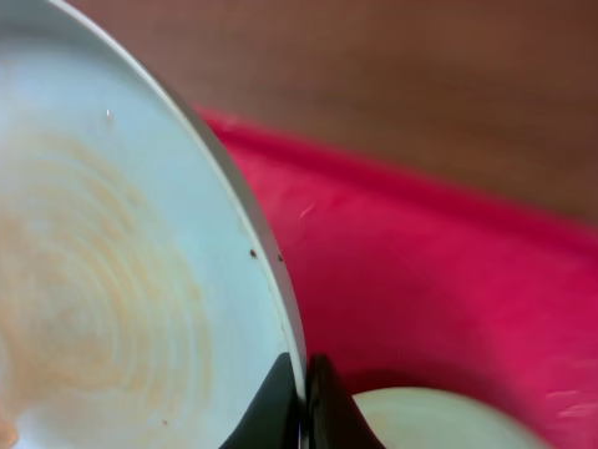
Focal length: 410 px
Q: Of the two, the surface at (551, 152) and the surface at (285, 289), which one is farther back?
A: It's the surface at (551, 152).
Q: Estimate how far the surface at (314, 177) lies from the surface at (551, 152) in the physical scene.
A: Close to 14.8 cm.
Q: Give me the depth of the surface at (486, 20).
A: I'd estimate 27.2 cm.
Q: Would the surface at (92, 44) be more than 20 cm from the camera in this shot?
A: Nope
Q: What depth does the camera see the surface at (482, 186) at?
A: The surface at (482, 186) sits about 25.0 cm away.
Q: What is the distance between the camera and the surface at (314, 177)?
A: I'd estimate 26.2 cm.
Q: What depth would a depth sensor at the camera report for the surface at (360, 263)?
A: 24.7 cm from the camera.
